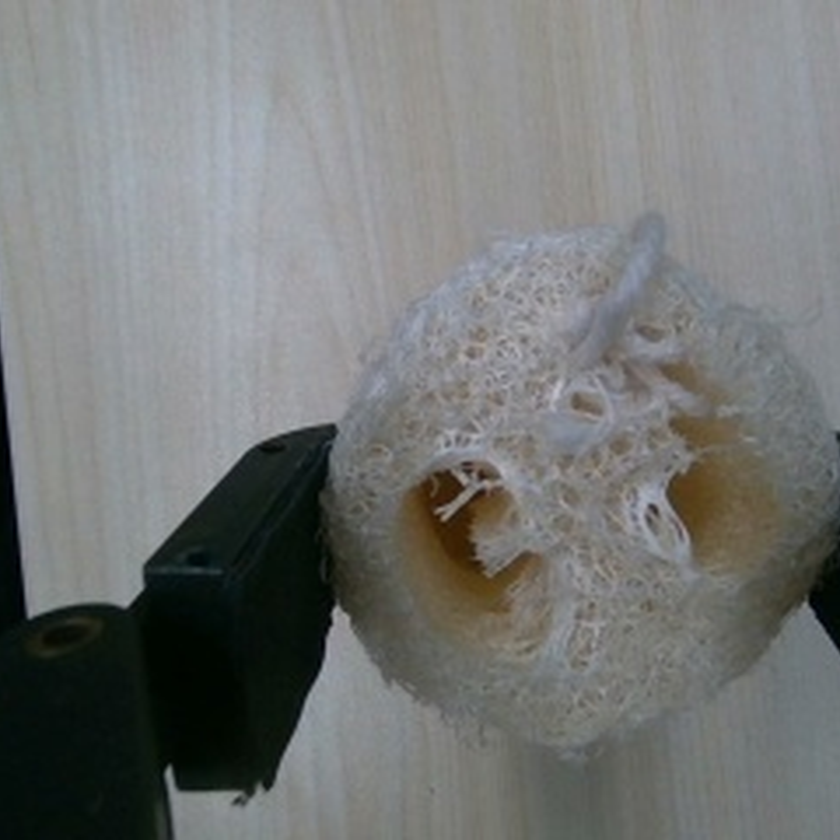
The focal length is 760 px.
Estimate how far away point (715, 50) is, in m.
0.171
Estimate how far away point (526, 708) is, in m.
0.076
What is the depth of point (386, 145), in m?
0.171
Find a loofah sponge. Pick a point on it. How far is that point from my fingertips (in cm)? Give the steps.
Where the fingertips would meet: at (559, 464), depth ≈ 11.2 cm
Loofah sponge: at (586, 488), depth ≈ 7.3 cm
Ahead = object depth − fingertip depth = 7.3 − 11.2 = -3.9 cm
Right of the fingertips ≈ -0.1 cm
Down from the fingertips ≈ 0.0 cm
Distance = √(ahead² + right² + down²) = √((-3.9)² + (-0.1)² + 0.0²) = 3.9 cm
